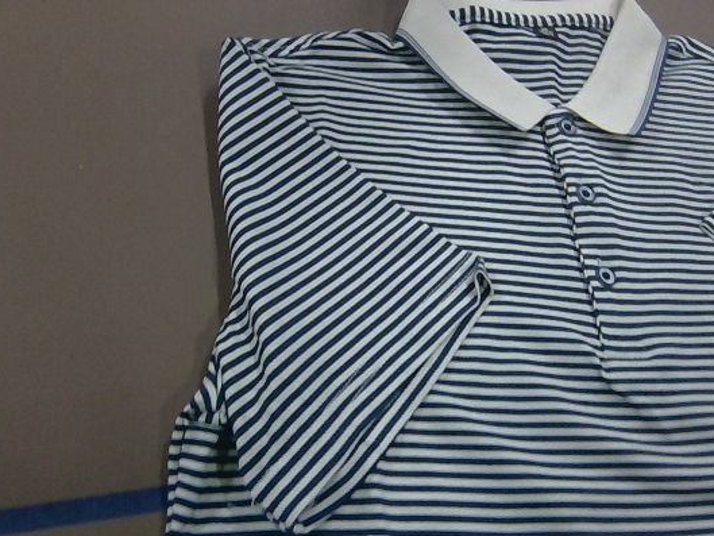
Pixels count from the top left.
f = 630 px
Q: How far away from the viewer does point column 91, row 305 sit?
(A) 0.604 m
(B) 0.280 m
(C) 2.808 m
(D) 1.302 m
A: B
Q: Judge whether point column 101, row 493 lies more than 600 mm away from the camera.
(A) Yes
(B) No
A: B
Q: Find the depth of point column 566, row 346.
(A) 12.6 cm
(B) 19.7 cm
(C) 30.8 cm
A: C
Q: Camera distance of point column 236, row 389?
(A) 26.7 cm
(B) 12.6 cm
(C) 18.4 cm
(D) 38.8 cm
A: A
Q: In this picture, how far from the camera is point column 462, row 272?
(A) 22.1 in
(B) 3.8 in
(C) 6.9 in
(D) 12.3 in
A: D
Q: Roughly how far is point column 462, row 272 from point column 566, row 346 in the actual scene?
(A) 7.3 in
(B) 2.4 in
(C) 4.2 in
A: B
